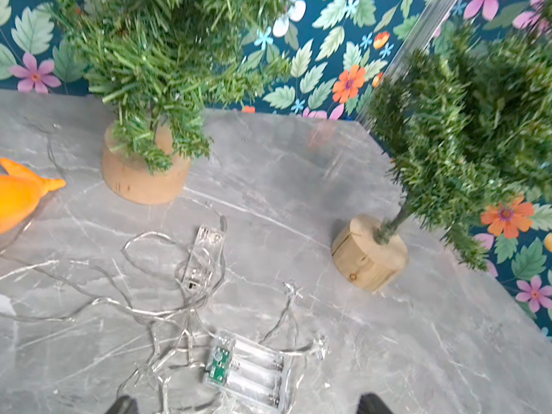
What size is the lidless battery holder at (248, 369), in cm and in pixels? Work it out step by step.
True size: about 8.5 cm
Edges: (209, 355), (288, 386)
Size in the image = sqrt((288 - 209)^2 + (386 - 355)^2) = 85 px
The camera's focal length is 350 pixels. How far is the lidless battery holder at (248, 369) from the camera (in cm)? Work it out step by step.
Distance from the camera = focal length * true size / size in the image = 350 * 8.5 / 85 = 35.0 cm
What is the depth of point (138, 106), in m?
0.31
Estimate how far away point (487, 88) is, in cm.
30.3
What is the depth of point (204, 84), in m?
0.31
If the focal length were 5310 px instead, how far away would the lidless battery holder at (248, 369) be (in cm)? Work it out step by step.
Distance from the camera = focal length * true size / size in the image = 5310 * 8.5 / 85 = 531.0 cm
